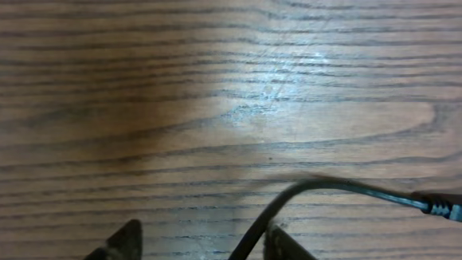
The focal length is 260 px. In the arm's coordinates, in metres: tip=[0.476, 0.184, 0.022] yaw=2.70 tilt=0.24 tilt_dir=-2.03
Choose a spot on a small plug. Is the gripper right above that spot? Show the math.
Small plug: at (444, 203)
Going straight down, the gripper lands at: (205, 205)
Error right in the picture ≈ 0.112 m
Error up in the picture ≈ 0.001 m
Picture right, in the arm's axes = (cos(yaw), sin(yaw)) = (cos(2.70), sin(2.70)) = (-0.904, 0.427)
Picture up, in the arm's axes = (-sin(yaw), cos(yaw)) = (-0.427, -0.904)
Move = error right × picture right + error up × picture up = 0.112 × (-0.904, 0.427) + 0.001 × (-0.427, -0.904) = (-0.102, 0.047) m
Goal = tip + move = (0.476, 0.184) + (-0.102, 0.047) = (0.374, 0.231) m
Length of the move = √((-0.102)² + 0.047²) = 0.112 m
Lined up (within 0.02 m)? 0.112 ≥ 0.02, so no
